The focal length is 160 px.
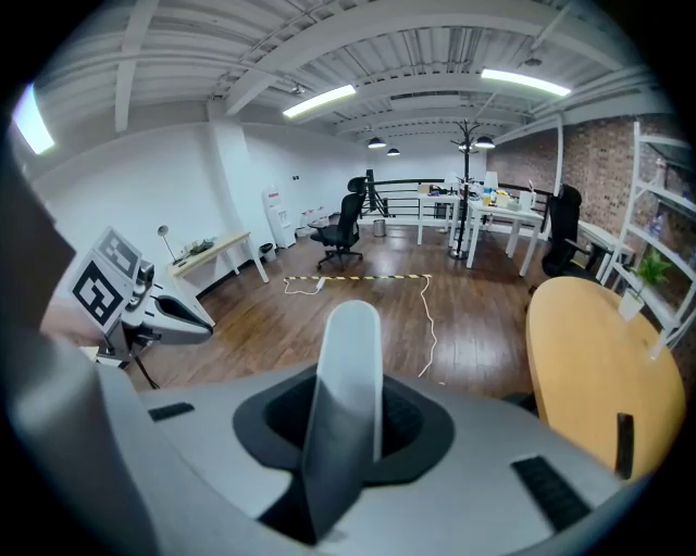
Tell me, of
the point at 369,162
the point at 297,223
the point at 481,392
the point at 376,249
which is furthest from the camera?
the point at 369,162

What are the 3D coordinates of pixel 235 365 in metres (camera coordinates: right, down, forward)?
(-0.937, 0.742, 1.101)

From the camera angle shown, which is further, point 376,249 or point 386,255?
point 376,249

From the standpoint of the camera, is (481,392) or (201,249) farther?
(201,249)

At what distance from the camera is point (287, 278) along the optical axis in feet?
6.942

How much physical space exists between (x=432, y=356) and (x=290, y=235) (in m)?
3.044

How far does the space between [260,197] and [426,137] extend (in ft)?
18.471

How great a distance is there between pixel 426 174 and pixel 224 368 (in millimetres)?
7008

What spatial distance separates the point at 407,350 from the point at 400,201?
10.329 feet

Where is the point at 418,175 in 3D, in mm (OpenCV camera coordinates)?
(2506, -3640, 5092)

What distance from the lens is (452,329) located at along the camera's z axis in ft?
3.677

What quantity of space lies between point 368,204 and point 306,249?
6.277 ft

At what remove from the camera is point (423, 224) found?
3.060m

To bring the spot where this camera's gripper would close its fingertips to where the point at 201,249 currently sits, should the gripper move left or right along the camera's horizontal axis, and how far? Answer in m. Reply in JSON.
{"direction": "left", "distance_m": 1.662}

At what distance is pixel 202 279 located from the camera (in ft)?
6.709

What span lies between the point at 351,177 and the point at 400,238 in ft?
12.616

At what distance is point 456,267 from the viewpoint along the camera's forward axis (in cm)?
176.1

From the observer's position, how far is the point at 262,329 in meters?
1.414

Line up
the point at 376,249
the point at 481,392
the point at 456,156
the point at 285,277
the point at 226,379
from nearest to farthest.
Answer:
the point at 481,392 → the point at 226,379 → the point at 285,277 → the point at 376,249 → the point at 456,156

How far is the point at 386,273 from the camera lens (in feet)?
6.188

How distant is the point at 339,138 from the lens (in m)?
4.246

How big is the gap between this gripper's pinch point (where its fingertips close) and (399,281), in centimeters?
170.1

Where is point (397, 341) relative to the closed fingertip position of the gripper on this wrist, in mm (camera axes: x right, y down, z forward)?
(369, 432, 1032)

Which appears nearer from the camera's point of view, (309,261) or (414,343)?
(414,343)

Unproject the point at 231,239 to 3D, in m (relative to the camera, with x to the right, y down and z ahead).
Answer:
(-1.366, -0.429, 1.646)

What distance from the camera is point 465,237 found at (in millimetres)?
1957

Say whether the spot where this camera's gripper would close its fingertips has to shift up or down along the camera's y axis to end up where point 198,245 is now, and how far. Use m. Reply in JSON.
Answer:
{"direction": "up", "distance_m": 0.422}
